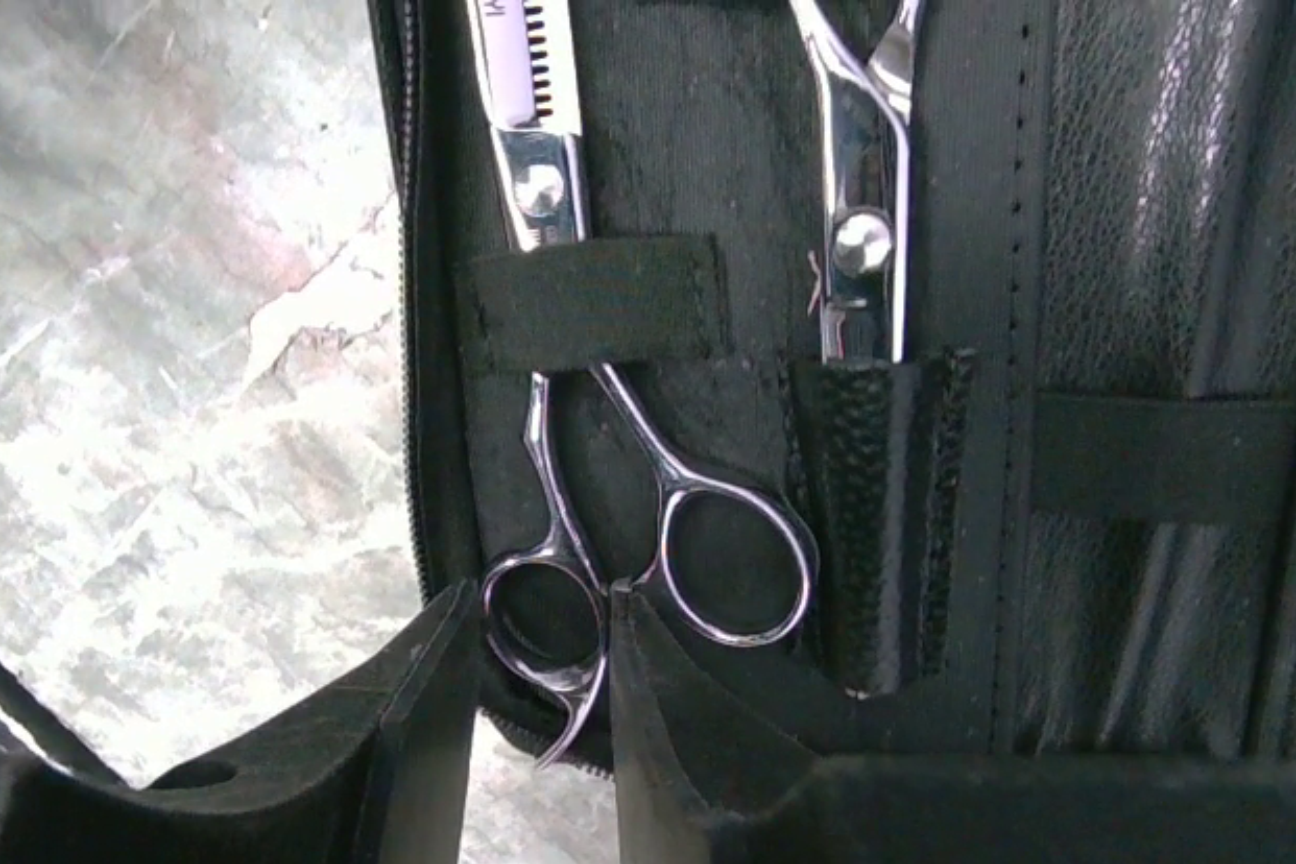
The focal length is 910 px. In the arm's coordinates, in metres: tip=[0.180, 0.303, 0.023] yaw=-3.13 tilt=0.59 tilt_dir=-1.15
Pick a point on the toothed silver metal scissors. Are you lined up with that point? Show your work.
Toothed silver metal scissors: pixel (545, 115)
Going straight down, the gripper lands at: (560, 585)
Offset right in the picture ≈ 0.000 m
Offset up in the picture ≈ 0.076 m
Picture right, in the arm's axes = (cos(yaw), sin(yaw)) = (cos(-3.13), sin(-3.13)) = (-1.000, -0.012)
Picture up, in the arm's axes = (-sin(yaw), cos(yaw)) = (0.012, -1.000)
Move = offset right × picture right + offset up × picture up = 0.000 × (-1.000, -0.012) + 0.076 × (0.012, -1.000) = (0.001, -0.076) m
Goal = tip + move = (0.180, 0.303) + (0.001, -0.076) = (0.181, 0.227) m
Distance to move = √(0.001² + (-0.076)²) = 0.076 m
Lined up (within 0.02 m)? 0.076 ≥ 0.02, so no
